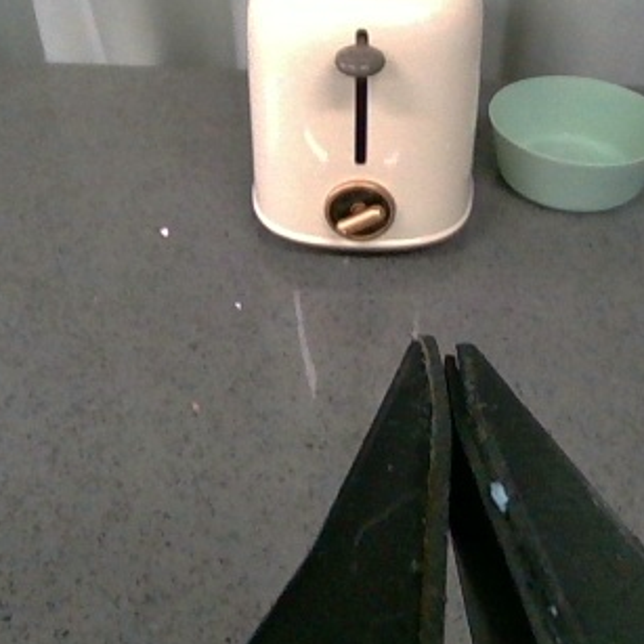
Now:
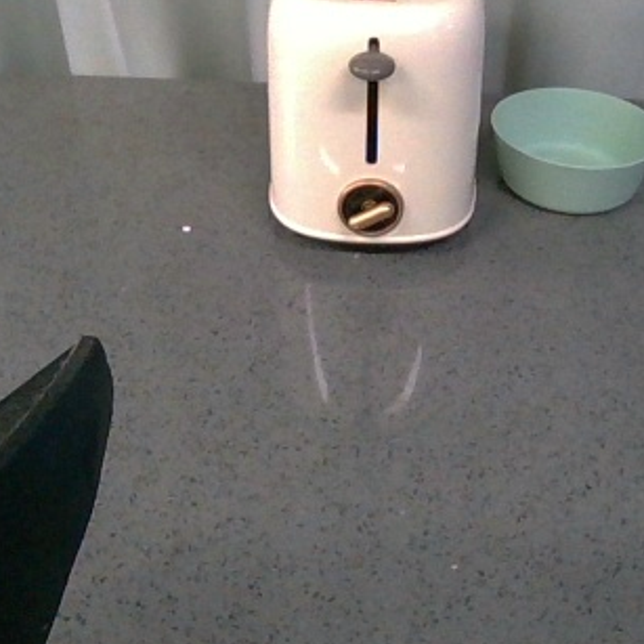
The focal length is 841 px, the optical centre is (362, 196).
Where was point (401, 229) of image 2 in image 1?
[393, 233]
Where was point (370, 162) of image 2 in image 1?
[359, 163]
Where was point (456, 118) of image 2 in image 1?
[451, 115]
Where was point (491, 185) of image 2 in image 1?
[489, 181]
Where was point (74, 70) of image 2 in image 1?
[48, 57]
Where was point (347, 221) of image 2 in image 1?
[335, 224]
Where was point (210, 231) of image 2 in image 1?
[190, 234]
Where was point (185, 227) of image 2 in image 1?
[163, 230]
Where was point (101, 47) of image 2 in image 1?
[77, 31]
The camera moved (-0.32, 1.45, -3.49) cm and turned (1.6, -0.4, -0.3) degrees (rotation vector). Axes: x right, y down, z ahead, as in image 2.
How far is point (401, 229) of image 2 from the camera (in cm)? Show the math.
Same point in image 1: (393, 233)
Lens distortion: small
Without the rotation = (393, 233) rotated by (-1.6, 0.4, 0.3) degrees = (399, 257)
Shift in y = 257 - 229 = 28 px
Pixels from centre = 257 - 196 = 61 px
Depth = (focal length * move down - pixels from centre * move ahead) / shift = (841 * 1.45 - 61 * (-3.49)) / 28 = (1219.45 - (-212.89)) / 28 = 1432.34 / 28 = 51.2 cm
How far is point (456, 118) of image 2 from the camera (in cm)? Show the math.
Same point in image 1: (451, 115)
Lens distortion: small
Without the rotation = (451, 115) rotated by (-1.6, 0.4, 0.3) degrees = (457, 139)
Shift in y = 139 - 118 = 21 px
Pixels from centre = 139 - 196 = -57 px
Depth = (focal length * move down - pixels from centre * move ahead) / shift = (841 * 1.45 - (-57) * (-3.49)) / 21 = (1219.45 - 198.93) / 21 = 1020.52 / 21 = 48.6 cm
